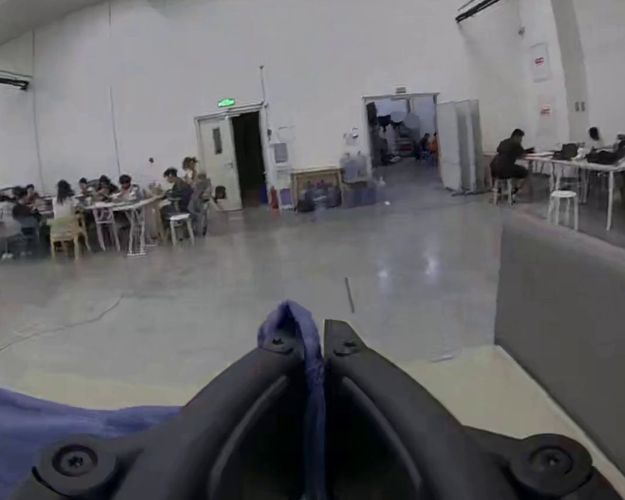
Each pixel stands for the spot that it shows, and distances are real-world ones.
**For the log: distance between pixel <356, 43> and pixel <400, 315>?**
20 ft

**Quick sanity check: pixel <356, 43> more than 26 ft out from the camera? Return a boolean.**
false

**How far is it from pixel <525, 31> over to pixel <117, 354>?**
32 ft

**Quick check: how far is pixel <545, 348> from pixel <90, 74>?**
29 ft

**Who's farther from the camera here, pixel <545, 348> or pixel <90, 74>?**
pixel <90, 74>

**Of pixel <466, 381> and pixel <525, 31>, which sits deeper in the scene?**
pixel <525, 31>

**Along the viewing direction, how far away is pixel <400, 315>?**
8 ft

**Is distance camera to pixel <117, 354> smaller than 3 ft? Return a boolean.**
false

